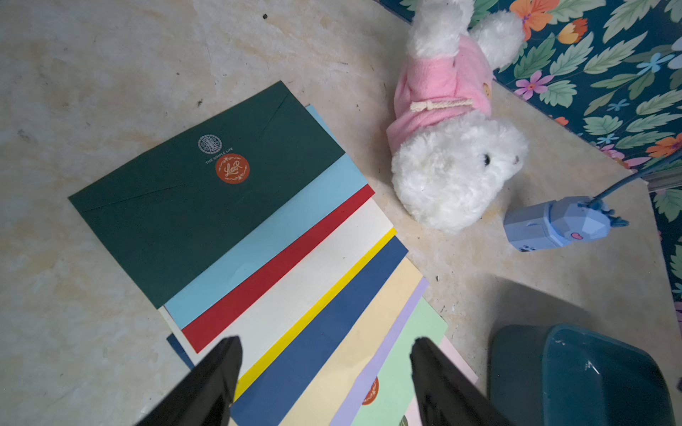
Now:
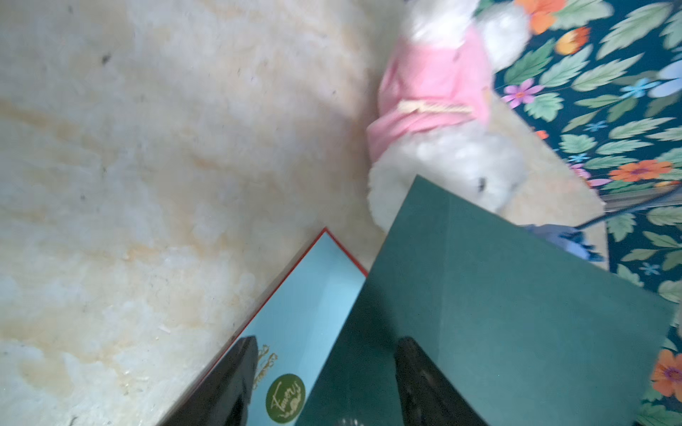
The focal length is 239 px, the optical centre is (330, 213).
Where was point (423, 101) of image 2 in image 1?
[430, 101]
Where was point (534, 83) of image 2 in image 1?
[544, 74]
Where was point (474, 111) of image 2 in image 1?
[474, 103]
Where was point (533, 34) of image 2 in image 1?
[532, 32]
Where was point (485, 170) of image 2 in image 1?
[488, 147]
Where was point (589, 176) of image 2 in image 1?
[624, 156]
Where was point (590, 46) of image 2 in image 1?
[592, 33]
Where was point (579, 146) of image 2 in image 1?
[605, 127]
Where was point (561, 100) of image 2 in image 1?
[574, 86]
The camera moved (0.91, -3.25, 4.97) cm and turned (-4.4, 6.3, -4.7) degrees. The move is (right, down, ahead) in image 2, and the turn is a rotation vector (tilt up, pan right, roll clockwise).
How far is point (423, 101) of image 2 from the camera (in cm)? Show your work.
Same point in image 1: (430, 101)
Lens distortion: small
Without the rotation = (430, 101) rotated by (4.4, -6.3, 4.7) degrees = (413, 91)
Shift in x = 413 − 423 = -10 px
Pixels from centre = 413 − 330 = 83 px
Depth = (focal length × move right − pixels from centre × move ahead) / shift = (239 × 0.91 − 83 × 4.97) / (-10) = (217.49 − 412.51) / (-10) = -195.02 / (-10) = 19.5 cm
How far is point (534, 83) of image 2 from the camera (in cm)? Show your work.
Same point in image 1: (544, 74)
Lens distortion: small, but non-square pixels can throw off triangulation
Estimated depth ≈ 43.3 cm
